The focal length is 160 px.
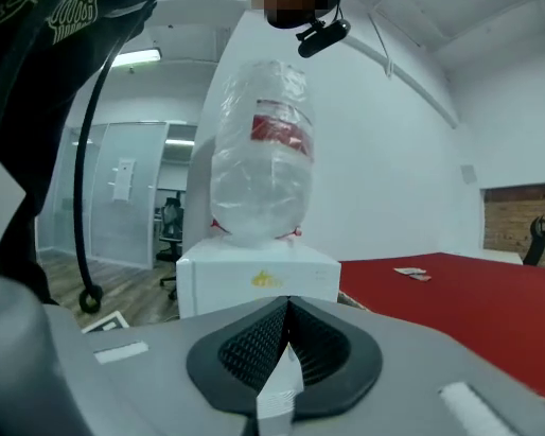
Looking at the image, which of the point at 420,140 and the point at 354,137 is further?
the point at 420,140

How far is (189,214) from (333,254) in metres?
0.542

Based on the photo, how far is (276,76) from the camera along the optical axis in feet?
0.921

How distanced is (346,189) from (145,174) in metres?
2.737

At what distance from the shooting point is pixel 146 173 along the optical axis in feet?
6.880

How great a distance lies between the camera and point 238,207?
11.61 inches

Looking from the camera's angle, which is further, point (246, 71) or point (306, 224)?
point (306, 224)

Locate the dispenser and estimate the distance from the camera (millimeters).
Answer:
[257,282], 243 millimeters

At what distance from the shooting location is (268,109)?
10.86 inches

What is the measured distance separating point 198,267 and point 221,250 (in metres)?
0.065

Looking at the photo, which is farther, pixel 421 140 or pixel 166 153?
pixel 166 153

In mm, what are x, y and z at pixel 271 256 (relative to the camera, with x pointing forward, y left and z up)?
(275, 1, -66)

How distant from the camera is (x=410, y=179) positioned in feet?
2.285

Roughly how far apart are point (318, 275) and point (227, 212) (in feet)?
0.669

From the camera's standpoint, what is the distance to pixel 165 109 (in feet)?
6.459

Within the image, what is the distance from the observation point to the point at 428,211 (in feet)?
2.435

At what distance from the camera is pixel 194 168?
495mm

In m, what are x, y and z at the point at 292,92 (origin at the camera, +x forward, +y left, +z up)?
(0.291, -0.037, 0.270)
